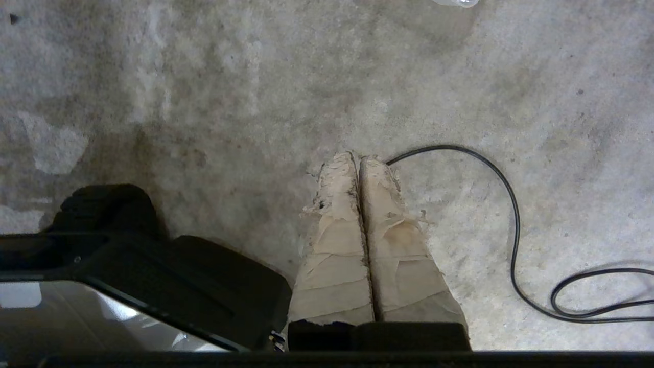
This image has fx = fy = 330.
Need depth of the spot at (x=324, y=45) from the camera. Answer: Close to 42 cm.
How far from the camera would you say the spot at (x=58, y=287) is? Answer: Roughly 25 cm from the viewpoint.
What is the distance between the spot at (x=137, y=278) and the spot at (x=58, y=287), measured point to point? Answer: Close to 5 cm.
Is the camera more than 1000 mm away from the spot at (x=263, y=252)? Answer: no
